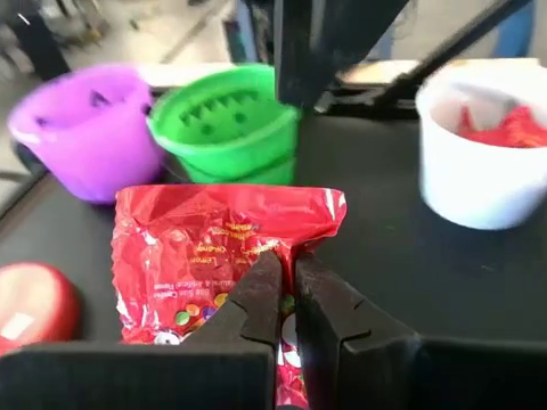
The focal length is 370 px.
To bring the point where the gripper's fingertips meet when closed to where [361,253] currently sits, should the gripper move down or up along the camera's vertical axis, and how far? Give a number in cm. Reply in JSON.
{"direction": "down", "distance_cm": 3.2}

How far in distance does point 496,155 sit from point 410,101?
0.25 m

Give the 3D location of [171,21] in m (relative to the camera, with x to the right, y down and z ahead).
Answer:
(-1.041, -1.875, 3.698)

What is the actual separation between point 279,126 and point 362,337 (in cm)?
30.0

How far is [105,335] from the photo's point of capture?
0.37 m

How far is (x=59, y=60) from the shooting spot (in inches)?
115.32

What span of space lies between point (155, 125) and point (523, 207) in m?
0.38

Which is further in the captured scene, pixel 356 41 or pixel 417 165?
pixel 417 165

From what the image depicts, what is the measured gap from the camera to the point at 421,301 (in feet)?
1.15

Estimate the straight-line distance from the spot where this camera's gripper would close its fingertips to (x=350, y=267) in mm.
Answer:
292

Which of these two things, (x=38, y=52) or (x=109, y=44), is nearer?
(x=38, y=52)

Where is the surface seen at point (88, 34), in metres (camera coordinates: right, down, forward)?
(-1.916, -1.763, 3.694)

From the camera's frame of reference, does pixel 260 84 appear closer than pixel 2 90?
Yes

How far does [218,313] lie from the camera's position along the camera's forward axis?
68 mm

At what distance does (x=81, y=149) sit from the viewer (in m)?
0.42

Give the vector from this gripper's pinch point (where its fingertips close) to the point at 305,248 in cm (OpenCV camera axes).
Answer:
(0.6, -0.7, -0.2)

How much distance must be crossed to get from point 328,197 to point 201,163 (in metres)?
0.27

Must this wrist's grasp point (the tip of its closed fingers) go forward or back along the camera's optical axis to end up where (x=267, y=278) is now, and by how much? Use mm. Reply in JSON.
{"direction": "back", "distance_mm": 25}

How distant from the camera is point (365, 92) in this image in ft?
1.95

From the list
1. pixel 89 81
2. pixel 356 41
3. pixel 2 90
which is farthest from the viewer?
pixel 2 90

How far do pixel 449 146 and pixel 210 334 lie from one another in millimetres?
334

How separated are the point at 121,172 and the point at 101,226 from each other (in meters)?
0.08

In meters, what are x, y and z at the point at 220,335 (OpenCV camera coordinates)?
(-0.009, 0.022, 0.060)

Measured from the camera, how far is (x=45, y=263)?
453mm

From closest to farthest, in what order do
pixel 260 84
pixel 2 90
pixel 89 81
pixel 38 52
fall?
pixel 260 84
pixel 89 81
pixel 38 52
pixel 2 90

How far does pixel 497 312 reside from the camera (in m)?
0.33

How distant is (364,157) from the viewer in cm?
50.6
